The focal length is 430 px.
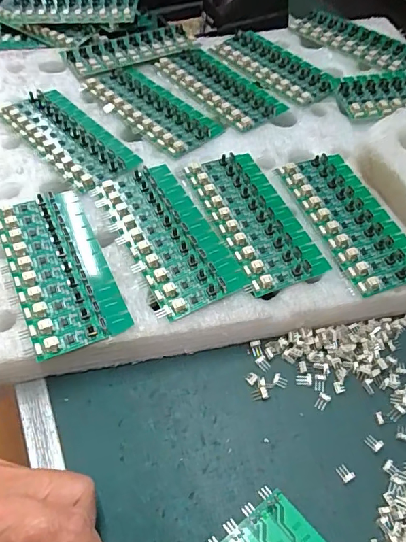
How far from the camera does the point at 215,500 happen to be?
0.809ft

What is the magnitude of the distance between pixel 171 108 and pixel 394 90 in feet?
0.71

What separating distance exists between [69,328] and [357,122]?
0.32m

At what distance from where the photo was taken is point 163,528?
0.780 feet

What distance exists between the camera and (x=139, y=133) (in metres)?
0.40

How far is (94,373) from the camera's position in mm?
299

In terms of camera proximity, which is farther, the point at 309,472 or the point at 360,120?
the point at 360,120

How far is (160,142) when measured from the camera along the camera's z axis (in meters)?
0.39

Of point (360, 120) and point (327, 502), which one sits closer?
point (327, 502)

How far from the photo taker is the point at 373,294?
0.30 metres

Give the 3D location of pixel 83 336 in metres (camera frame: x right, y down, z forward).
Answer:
(-0.075, 0.042, 0.273)

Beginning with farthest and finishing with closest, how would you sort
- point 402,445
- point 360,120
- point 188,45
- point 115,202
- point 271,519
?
1. point 188,45
2. point 360,120
3. point 115,202
4. point 402,445
5. point 271,519

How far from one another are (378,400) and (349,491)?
6.5cm

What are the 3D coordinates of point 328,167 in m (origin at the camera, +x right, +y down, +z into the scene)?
(0.106, -0.086, 0.372)

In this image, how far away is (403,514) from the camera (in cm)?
23.6

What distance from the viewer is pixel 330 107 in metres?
0.43

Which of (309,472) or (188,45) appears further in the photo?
(188,45)

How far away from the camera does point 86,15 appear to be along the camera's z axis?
53.4cm

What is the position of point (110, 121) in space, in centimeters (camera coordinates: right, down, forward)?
(-8.5, -13.7, 41.9)

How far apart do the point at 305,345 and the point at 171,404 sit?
0.339ft

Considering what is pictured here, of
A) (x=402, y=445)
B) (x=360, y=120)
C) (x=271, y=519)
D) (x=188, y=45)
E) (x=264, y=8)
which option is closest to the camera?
(x=271, y=519)

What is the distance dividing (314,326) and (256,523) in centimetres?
13.9

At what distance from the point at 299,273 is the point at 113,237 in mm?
138
